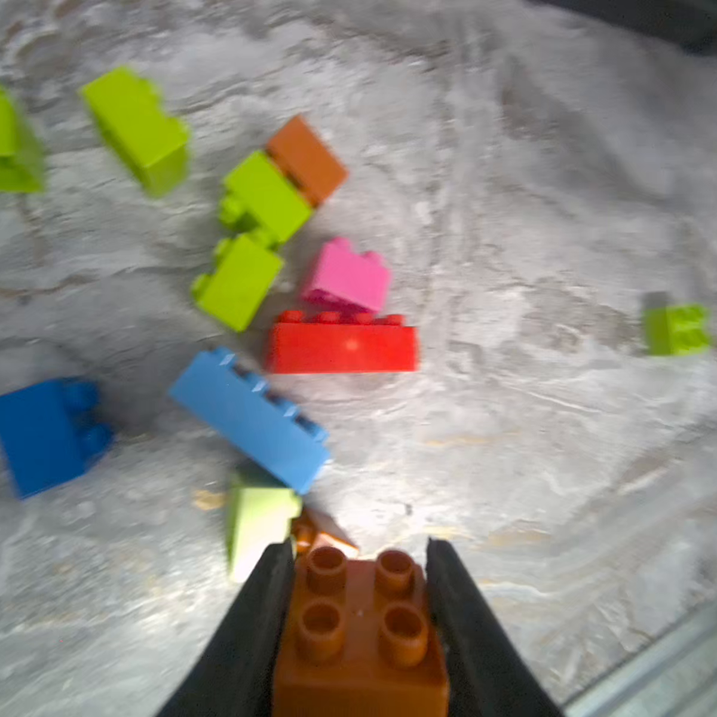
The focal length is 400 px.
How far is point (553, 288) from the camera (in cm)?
24.6
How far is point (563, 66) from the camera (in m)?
0.258
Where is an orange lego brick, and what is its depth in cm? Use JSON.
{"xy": [299, 153], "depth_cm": 16.3}
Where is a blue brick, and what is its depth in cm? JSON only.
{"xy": [52, 434], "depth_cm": 13.0}
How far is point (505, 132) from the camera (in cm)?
23.9
